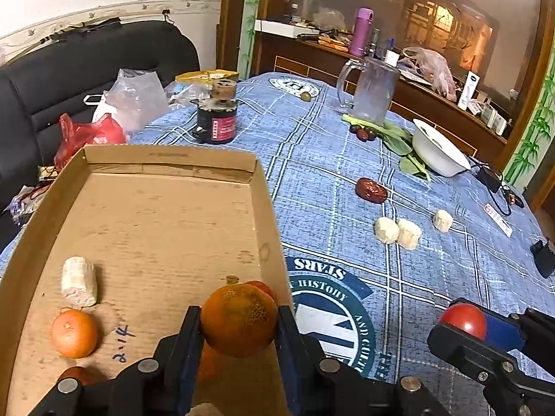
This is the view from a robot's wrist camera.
Pushing the cardboard tray at (171, 201) from its right side in the image, would it travel toward the edge or the middle of the photo?
The edge
Swinging the camera to the left, is the cardboard tray at (171, 201) lost from view later or earlier than the middle of the current shot?
Later
